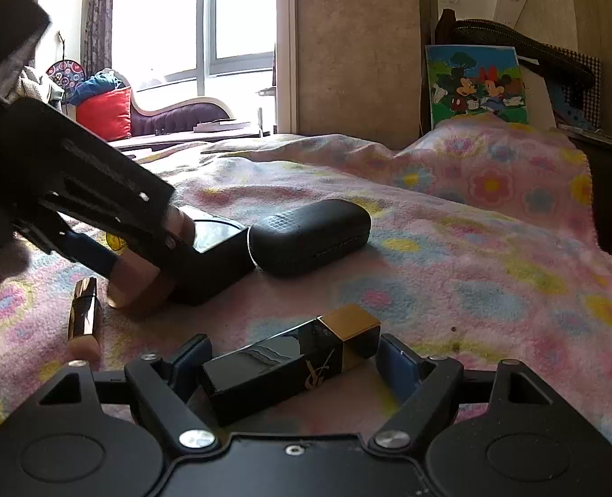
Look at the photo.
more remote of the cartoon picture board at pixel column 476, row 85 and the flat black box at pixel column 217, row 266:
the cartoon picture board
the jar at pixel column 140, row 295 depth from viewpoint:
16 cm
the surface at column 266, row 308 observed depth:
18 cm
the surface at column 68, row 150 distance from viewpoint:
10 cm
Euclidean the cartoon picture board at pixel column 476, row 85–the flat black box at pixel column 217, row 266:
78 cm
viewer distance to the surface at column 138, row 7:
176 cm
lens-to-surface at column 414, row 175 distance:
50 cm
